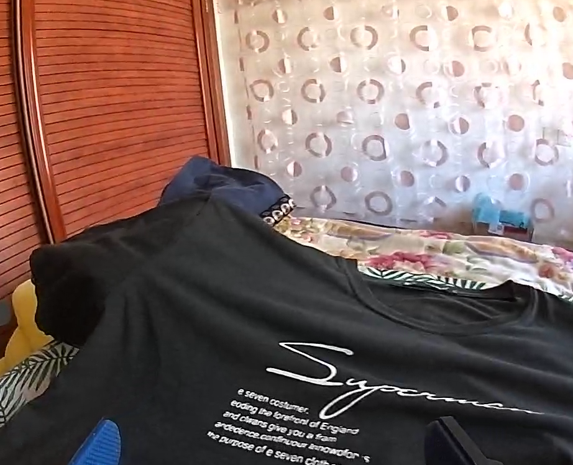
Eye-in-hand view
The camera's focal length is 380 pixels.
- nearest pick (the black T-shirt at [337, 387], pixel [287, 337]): The black T-shirt at [337, 387]
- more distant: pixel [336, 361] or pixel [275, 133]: Pixel [275, 133]
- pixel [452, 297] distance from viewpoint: 0.390 m
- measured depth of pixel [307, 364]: 0.302 m
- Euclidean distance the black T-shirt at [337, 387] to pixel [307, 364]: 0.038 m
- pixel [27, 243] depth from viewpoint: 0.794 m
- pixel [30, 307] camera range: 0.527 m
